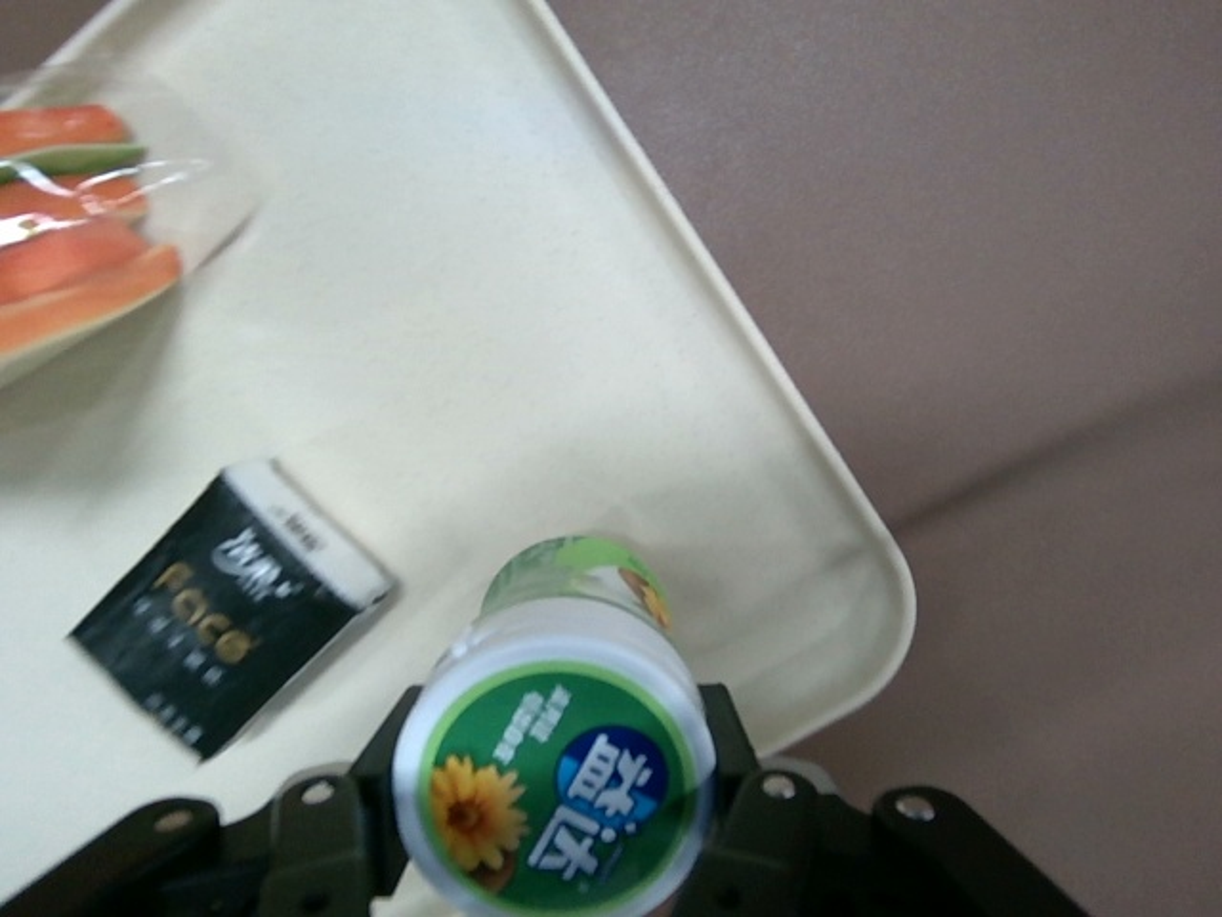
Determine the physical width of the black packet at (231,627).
~0.052 m
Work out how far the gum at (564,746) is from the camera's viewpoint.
~0.118 m
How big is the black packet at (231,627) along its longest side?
~0.074 m
